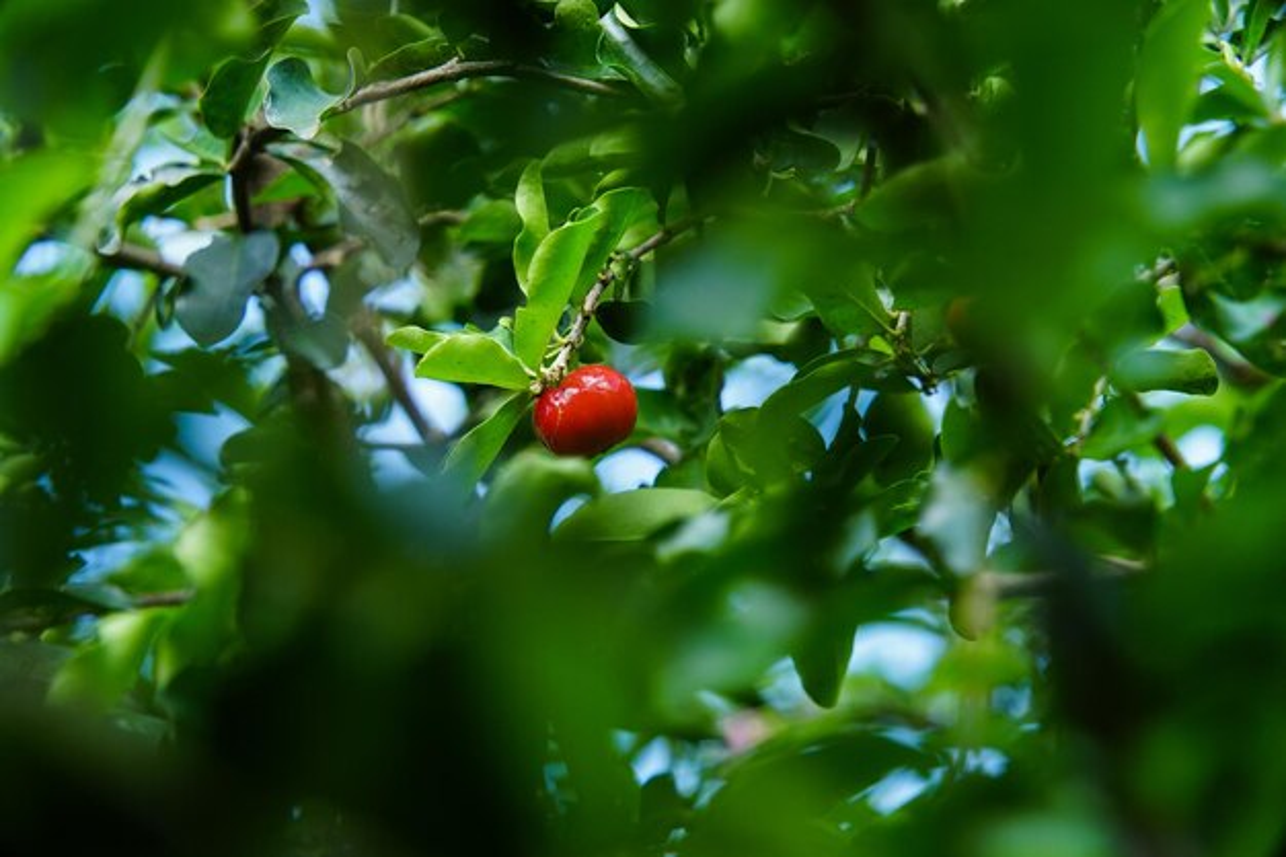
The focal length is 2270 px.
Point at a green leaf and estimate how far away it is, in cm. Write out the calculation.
Position in the image: (572, 266)
Edges: (514, 346), (629, 188)
Size in pixels = sqrt((629 - 514)**2 + (346 - 188)**2) = 195 px
True size ~ 3.8 cm
Depth = focal length * true size / size in pixels = 2270 * 3.8 / 195 = 44.2 cm
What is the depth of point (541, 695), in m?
0.26
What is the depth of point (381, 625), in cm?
26.1
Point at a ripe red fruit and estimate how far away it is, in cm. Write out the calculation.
Position in the image: (586, 412)
Edges: (539, 434), (633, 389)
Size in pixels = sqrt((633 - 539)**2 + (434 - 389)**2) = 104 px
True size ~ 2.2 cm
Depth = focal length * true size / size in pixels = 2270 * 2.2 / 104 = 48.0 cm
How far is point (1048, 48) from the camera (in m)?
0.25
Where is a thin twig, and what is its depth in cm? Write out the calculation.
Position in the image: (463, 75)
Edges: (327, 112), (619, 89)
Size in pixels = sqrt((619 - 327)**2 + (112 - 89)**2) = 293 px
True size ~ 6.1 cm
Depth = focal length * true size / size in pixels = 2270 * 6.1 / 293 = 47.3 cm
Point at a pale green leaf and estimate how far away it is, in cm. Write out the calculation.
Position in the image: (528, 220)
Edges: (524, 290), (535, 161)
Size in pixels = sqrt((535 - 524)**2 + (290 - 161)**2) = 129 px
True size ~ 2.6 cm
Depth = focal length * true size / size in pixels = 2270 * 2.6 / 129 = 45.8 cm
